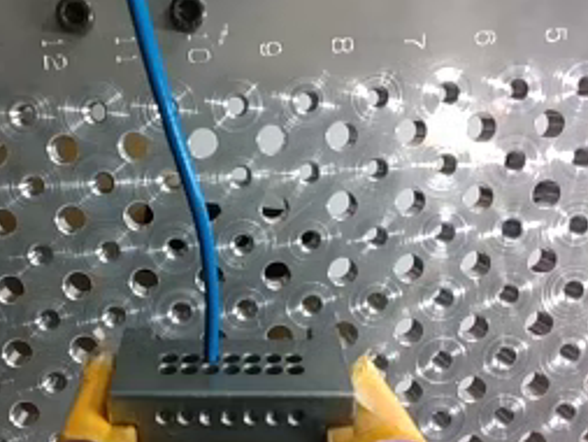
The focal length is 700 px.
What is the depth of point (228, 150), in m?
0.202
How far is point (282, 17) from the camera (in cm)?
19.4
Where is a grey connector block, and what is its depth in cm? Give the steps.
Location: (256, 403)
Edges: (110, 391), (351, 397)
Size in pixels = sqrt((351 - 110)^2 + (397 - 391)^2) = 241 px
Real size ≈ 4.3 cm
Distance = focal length * real size / size in pixels = 700 * 4.3 / 241 = 12.5 cm
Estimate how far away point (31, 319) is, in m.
0.211
